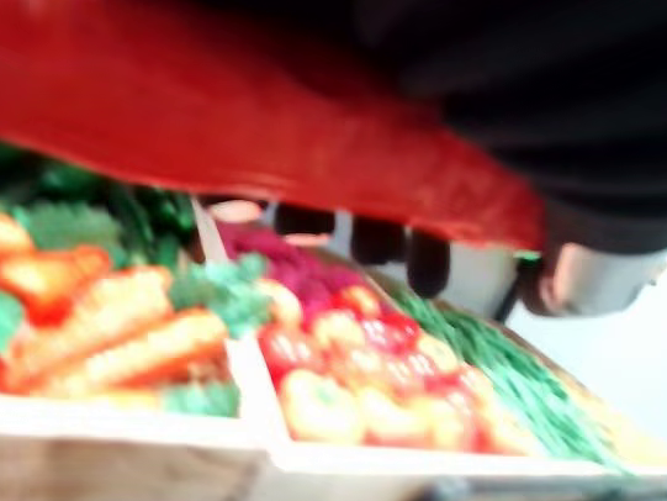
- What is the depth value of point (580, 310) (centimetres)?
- 9.5 centimetres
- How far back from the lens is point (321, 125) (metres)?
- 0.078 metres
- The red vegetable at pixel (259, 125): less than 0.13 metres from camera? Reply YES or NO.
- YES
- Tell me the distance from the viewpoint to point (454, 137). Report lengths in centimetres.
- 8.4 centimetres
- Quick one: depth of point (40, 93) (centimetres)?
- 6.7 centimetres
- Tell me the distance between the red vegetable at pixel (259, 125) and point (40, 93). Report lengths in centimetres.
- 3.6 centimetres
